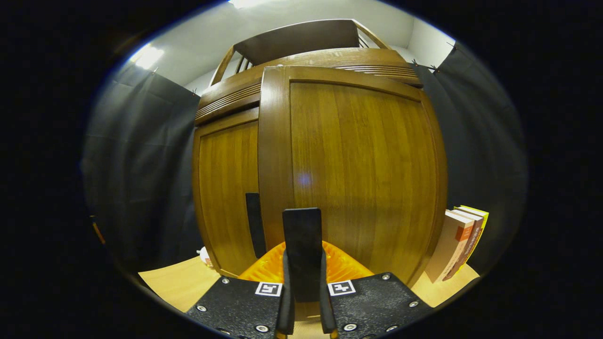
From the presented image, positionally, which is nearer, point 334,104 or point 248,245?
point 334,104

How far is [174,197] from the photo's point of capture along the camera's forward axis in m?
0.784

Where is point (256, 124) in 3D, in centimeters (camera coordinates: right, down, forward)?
(-9.9, -12.0, 29.9)

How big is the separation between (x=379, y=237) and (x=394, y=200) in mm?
62

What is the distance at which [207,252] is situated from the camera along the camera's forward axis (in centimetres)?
34.6

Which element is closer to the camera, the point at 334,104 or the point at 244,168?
the point at 334,104

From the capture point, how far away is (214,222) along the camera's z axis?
0.330m

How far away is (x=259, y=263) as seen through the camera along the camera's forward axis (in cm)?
9.4

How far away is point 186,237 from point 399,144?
4.351 feet

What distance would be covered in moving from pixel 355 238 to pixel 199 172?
1.313 ft

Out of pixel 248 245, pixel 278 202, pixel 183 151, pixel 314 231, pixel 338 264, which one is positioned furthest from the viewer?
pixel 183 151

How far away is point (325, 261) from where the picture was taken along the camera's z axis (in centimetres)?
9.9

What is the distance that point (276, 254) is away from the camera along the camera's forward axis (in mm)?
111

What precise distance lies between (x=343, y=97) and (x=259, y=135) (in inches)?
4.99

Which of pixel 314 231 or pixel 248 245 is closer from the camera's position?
pixel 314 231

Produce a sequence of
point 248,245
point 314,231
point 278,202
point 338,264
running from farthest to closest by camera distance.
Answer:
point 248,245, point 278,202, point 314,231, point 338,264

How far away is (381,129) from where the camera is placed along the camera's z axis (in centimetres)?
17.5

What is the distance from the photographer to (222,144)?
0.325 metres

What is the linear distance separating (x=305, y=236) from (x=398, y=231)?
15.4 centimetres

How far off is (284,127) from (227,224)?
0.976 ft

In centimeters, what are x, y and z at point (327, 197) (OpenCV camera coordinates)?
(3.0, 3.4, 17.6)

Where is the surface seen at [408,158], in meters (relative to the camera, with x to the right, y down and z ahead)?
(0.149, -0.023, 0.173)

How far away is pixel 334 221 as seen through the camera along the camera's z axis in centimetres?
17.5
